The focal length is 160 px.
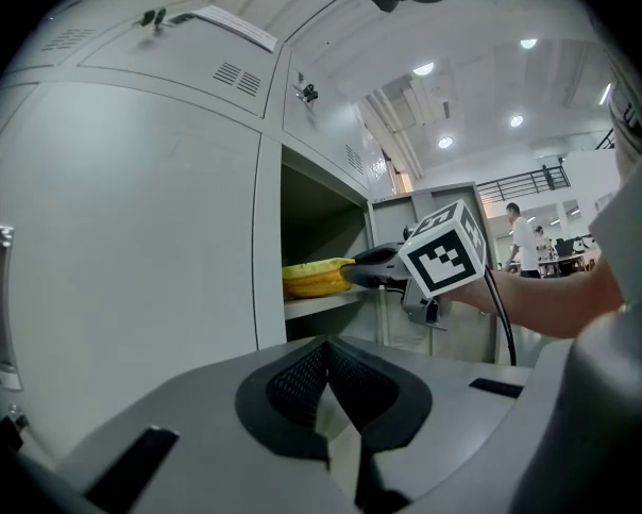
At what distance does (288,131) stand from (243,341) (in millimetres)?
265

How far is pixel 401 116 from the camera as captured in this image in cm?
331.8

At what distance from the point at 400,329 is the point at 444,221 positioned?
26.9cm

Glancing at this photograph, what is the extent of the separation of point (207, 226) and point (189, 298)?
5.7 cm

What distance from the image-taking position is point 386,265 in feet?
0.650

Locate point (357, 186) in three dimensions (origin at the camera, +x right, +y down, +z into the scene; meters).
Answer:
(0.079, -0.152, 0.325)

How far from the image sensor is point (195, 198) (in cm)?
10.6

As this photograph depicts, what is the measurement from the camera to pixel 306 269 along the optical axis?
264 millimetres

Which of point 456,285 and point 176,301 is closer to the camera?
point 176,301

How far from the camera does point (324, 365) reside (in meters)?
0.094

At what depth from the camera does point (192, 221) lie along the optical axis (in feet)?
0.340

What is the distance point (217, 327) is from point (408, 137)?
20.111ft

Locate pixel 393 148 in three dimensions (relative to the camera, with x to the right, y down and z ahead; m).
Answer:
(2.238, -3.371, 4.162)

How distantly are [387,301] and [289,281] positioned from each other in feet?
0.703

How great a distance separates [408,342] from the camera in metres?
0.295

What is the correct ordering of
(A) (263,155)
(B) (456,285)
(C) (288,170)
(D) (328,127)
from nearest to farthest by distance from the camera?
(B) (456,285), (A) (263,155), (C) (288,170), (D) (328,127)

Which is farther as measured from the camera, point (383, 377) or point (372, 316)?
point (372, 316)

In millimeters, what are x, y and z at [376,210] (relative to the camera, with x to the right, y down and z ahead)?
(132, -111, 360)

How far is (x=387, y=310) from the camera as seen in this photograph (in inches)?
12.83

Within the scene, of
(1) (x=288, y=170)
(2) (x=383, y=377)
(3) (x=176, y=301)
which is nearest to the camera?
(2) (x=383, y=377)

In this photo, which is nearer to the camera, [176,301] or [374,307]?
[176,301]

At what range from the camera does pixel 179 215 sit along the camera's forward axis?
0.315ft

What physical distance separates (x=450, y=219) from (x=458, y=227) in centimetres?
1.2
